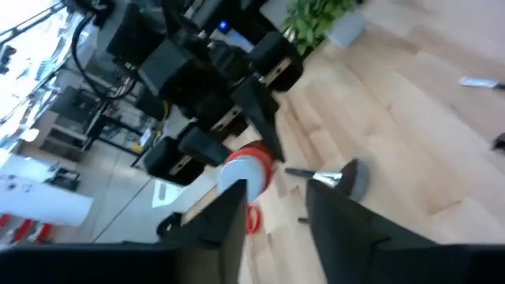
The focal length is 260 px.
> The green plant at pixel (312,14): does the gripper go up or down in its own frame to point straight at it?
Up.
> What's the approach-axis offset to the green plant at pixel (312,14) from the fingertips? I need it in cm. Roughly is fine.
Approx. 38cm.
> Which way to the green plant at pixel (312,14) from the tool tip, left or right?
Right.
